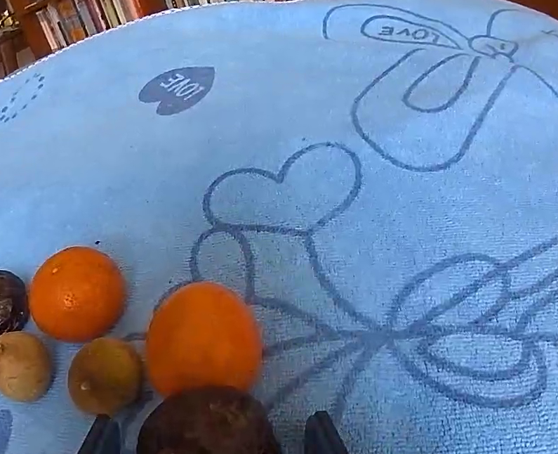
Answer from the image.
**Question:** Depth estimate for the spot at (409, 225), please. Answer in a sentence.
**Answer:** I'd estimate 17.6 centimeters.

**Question:** Depth-wise, the spot at (250, 78) or the spot at (3, 366): which comes first? Answer in a sentence.
**Answer:** The spot at (3, 366) is closer.

**Question:** Find the distance between the spot at (146, 266) and the camera. Answer in a sentence.
**Answer:** I'd say 18.3 centimeters.

**Question:** Can you tell how far the spot at (277, 214) is from the camera? Answer in a sentence.
**Answer:** The spot at (277, 214) sits about 19.0 centimeters away.

